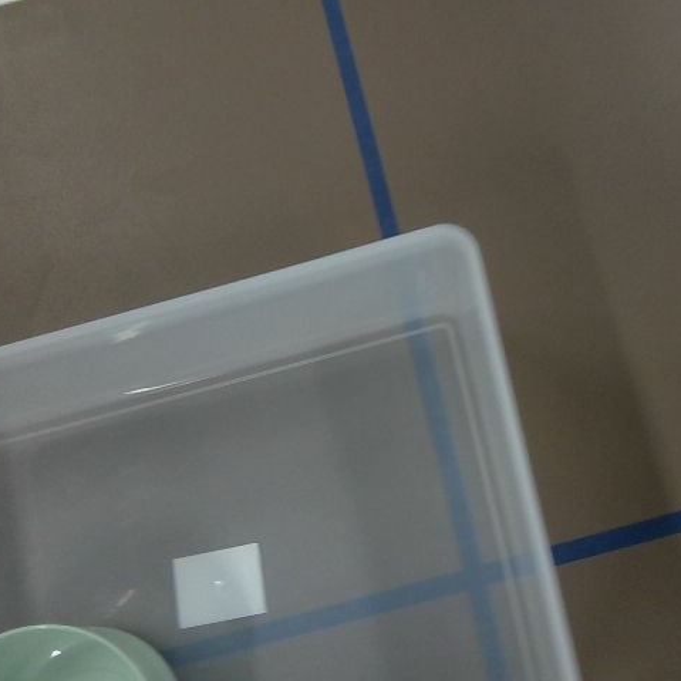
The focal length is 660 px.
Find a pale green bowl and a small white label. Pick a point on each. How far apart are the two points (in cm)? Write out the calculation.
Pale green bowl: pixel (43, 651), depth ~ 30.3 cm
Small white label: pixel (219, 587), depth ~ 30.6 cm
Offset across the image ~ 8.6 cm
Depth offset = 30.6 - 30.3 = 0.3 cm
Distance = sqrt(offset across the image**2 + depth offset**2) = sqrt(8.6**2 + 0.3**2) = 8.6 cm
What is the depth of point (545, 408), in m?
0.305
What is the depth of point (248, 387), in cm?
31.9
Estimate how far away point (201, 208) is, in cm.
33.9
